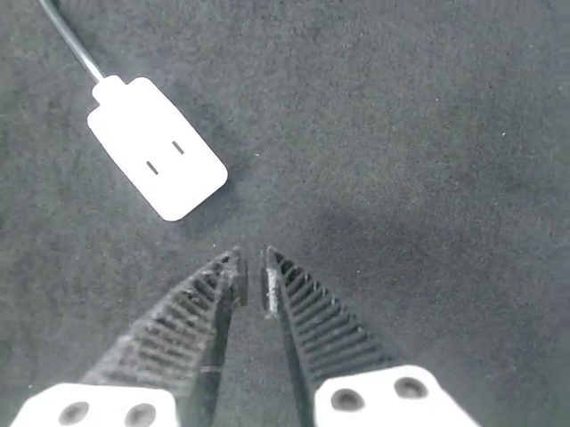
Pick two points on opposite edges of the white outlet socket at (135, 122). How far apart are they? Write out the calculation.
Real size ≈ 9.3 cm
Edges: (54, 25), (201, 202)
Size in pixels = sqrt((201 - 54)^2 + (202 - 25)^2) = 230 px
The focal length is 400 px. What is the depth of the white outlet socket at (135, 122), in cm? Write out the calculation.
Distance from the camera = focal length * real size / size in pixels = 400 * 9.3 / 230 = 16.2 cm
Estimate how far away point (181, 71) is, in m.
0.170
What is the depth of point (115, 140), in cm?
15.0
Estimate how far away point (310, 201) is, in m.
0.178
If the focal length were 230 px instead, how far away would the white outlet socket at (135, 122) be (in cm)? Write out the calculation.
Distance from the camera = focal length * real size / size in pixels = 230 * 9.3 / 230 = 9.3 cm
